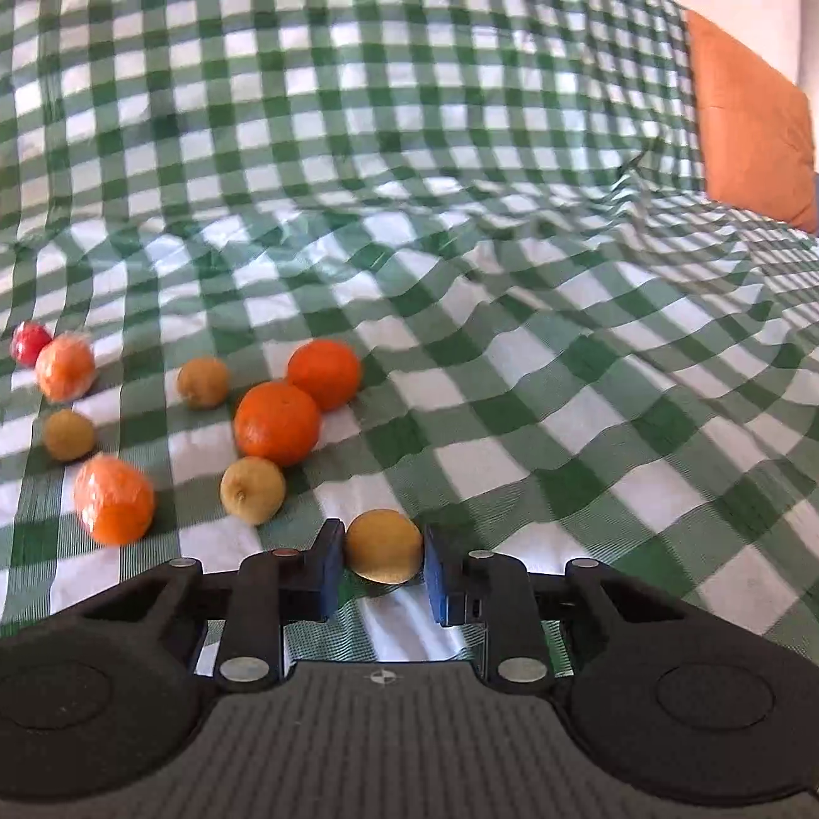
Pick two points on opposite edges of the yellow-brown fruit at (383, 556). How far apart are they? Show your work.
Actual size ≈ 2.2 cm
Edges: (381, 584), (387, 509)
Apparent size = √((387 − 381)² + (584 − 509)²) = 75 px
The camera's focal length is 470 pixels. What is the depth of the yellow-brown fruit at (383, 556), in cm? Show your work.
Depth = focal length × actual size / apparent size = 470 × 2.2 / 75 = 13.8 cm
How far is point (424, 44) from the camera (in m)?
0.431
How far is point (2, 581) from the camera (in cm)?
14.6
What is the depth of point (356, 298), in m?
0.315
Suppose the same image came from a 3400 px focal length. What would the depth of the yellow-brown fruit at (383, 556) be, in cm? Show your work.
Depth = focal length × actual size / apparent size = 3400 × 2.2 / 75 = 99.7 cm
